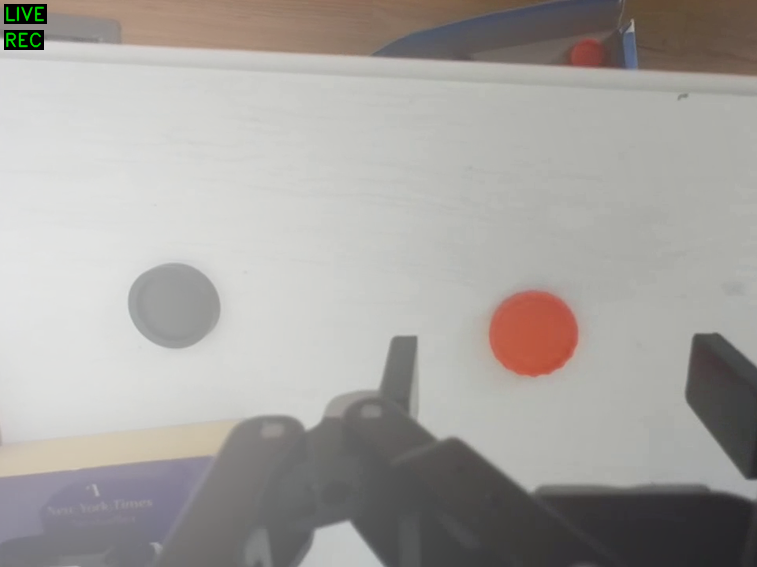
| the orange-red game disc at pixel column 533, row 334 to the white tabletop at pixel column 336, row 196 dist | 0.086 m |
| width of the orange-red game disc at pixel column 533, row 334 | 0.033 m |
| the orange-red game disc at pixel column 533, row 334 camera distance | 0.209 m |
